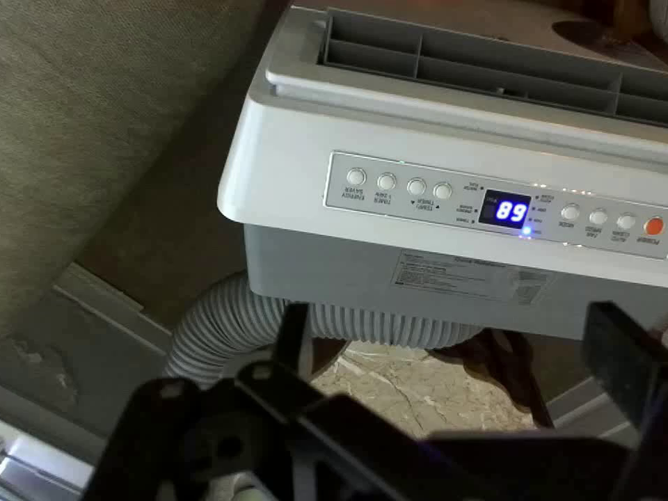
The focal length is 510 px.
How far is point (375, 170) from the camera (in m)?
0.427
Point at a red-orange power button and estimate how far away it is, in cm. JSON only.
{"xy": [655, 223], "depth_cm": 45.0}
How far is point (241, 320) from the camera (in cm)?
80.0
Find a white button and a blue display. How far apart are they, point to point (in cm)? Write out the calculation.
White button: pixel (417, 185), depth: about 43.1 cm
Blue display: pixel (504, 207), depth: about 44.2 cm
Gap across the image: about 7.9 cm
Depth gap = 44.2 - 43.1 = 1.1 cm
Distance = sqrt(gap across the image^2 + depth gap^2) = sqrt(7.9^2 + 1.1^2) = 8.0 cm
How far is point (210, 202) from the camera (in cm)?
138.0
